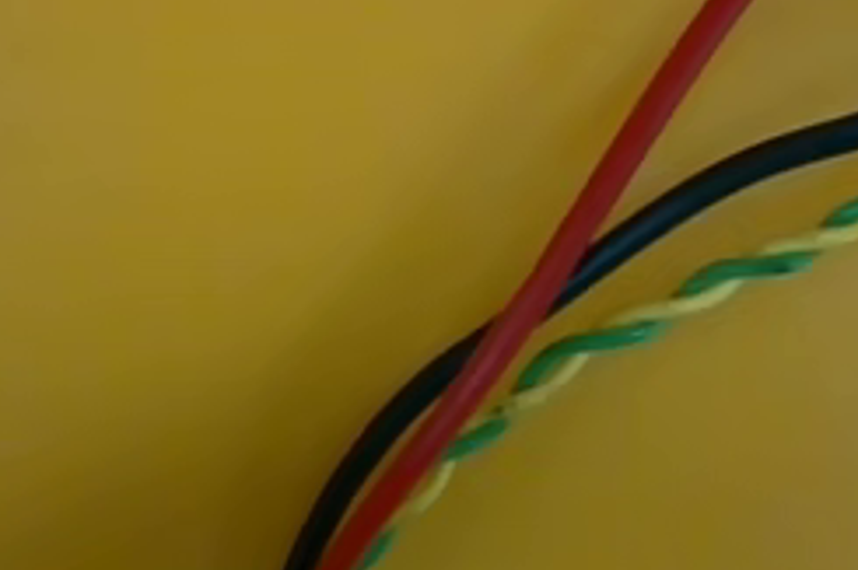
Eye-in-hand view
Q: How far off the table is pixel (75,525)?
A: about 0 inches
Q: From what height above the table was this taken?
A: about 3 inches
